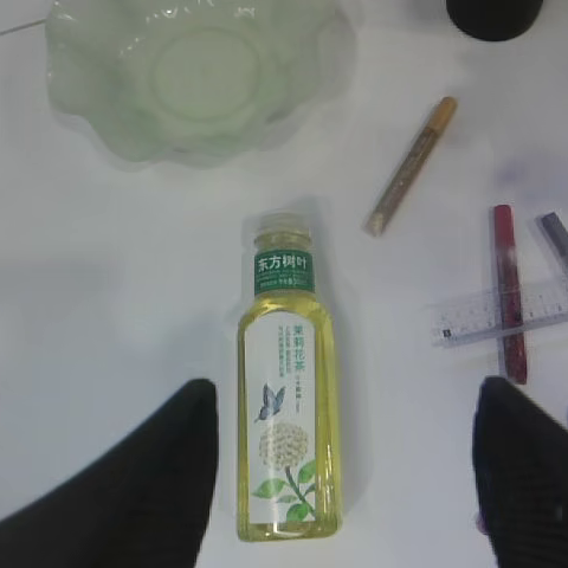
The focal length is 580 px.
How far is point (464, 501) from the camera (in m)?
0.381
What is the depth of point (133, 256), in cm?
44.1
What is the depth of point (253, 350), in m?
0.356
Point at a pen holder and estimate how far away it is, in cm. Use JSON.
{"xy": [495, 18], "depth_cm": 47.4}
